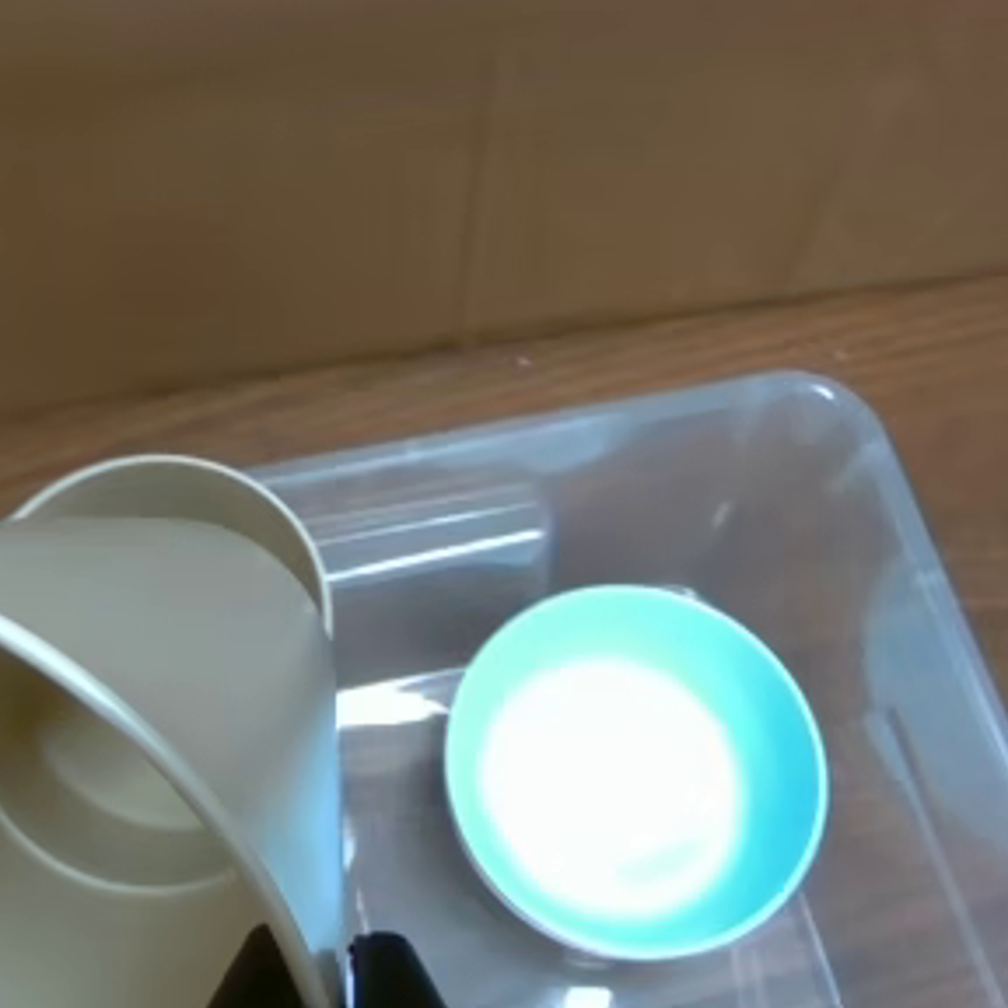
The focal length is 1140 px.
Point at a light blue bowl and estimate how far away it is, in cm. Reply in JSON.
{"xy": [635, 757], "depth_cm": 40.9}
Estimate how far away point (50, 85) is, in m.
0.34
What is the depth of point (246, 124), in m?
0.37
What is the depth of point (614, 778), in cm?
40.7
